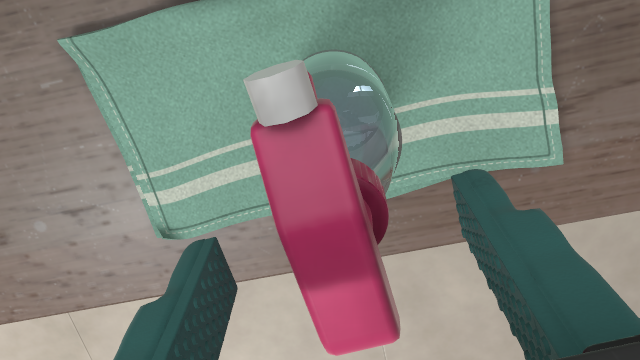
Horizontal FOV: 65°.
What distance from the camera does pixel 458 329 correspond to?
1004 mm

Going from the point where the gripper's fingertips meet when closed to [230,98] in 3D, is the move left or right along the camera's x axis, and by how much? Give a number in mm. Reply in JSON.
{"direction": "left", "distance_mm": 62}

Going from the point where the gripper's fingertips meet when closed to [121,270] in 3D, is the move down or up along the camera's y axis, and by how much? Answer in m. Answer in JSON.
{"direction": "down", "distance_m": 0.050}

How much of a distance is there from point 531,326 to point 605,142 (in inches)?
11.13

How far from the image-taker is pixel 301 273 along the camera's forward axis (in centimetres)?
12.7

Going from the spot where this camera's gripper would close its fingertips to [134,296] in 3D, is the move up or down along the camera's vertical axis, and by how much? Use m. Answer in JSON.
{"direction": "down", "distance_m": 0.071}

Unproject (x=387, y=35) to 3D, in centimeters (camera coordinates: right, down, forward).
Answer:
(4.0, -8.6, 30.0)

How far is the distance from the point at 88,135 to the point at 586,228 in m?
0.87

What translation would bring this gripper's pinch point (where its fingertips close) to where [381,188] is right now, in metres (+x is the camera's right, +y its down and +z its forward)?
(0.014, -0.014, 0.013)

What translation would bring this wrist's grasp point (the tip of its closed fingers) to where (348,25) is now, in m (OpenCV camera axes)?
(0.011, -0.108, 0.146)

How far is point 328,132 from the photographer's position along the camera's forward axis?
120 millimetres

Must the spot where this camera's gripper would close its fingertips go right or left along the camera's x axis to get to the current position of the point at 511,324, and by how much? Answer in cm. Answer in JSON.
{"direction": "right", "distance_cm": 3.5}

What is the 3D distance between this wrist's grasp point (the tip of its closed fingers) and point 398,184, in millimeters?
191

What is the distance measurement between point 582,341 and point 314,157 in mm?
67

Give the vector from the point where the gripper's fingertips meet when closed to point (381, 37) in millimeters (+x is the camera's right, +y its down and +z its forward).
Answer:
(31, -102, 148)

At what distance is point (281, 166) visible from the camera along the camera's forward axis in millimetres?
121

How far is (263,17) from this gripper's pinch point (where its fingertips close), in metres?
0.18

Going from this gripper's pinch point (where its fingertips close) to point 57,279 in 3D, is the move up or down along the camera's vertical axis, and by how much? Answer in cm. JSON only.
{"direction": "down", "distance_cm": 5.8}

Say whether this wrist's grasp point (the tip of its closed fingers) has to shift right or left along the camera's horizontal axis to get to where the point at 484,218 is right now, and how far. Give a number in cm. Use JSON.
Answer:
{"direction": "right", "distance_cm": 3.3}

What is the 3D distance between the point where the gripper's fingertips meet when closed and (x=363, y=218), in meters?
0.03
